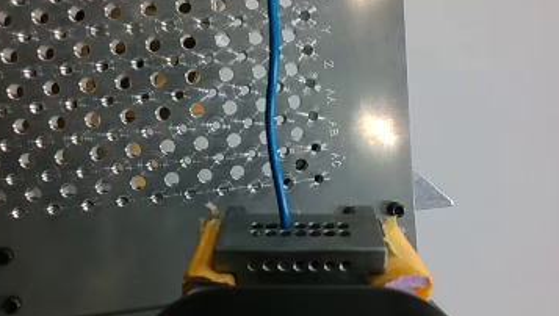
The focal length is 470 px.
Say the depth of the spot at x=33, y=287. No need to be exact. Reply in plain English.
In this image, the depth of the spot at x=33, y=287 is roughly 11 inches.

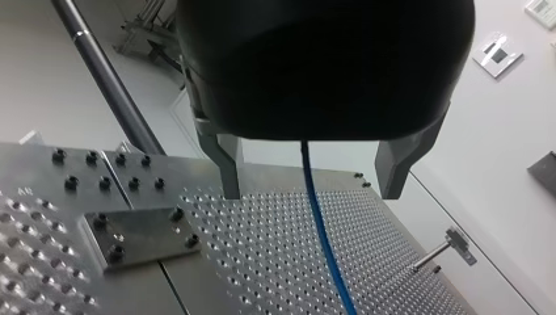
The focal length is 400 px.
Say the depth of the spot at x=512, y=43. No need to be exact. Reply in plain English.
In this image, the depth of the spot at x=512, y=43 is roughly 56 inches.

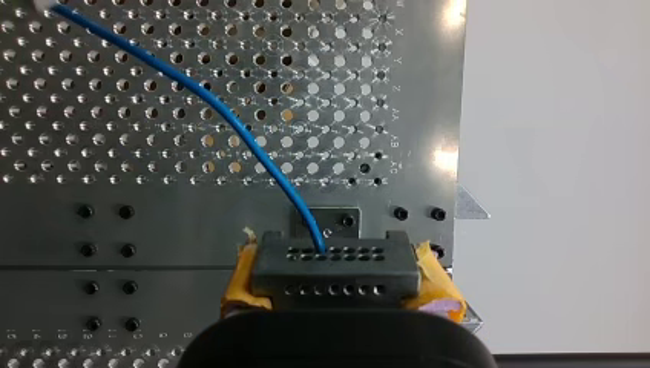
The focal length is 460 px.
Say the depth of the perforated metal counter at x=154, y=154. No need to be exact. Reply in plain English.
In this image, the depth of the perforated metal counter at x=154, y=154 is roughly 14 inches.

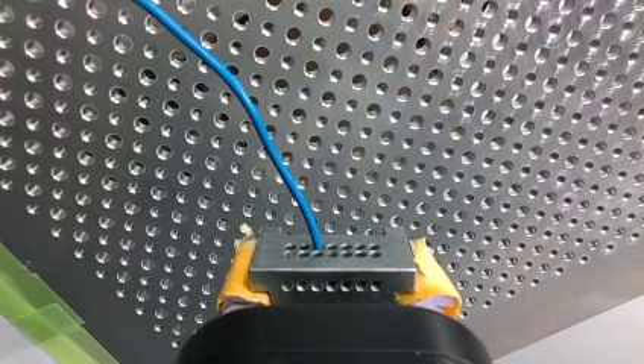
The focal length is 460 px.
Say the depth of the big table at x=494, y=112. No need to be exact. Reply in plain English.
In this image, the depth of the big table at x=494, y=112 is roughly 11 inches.

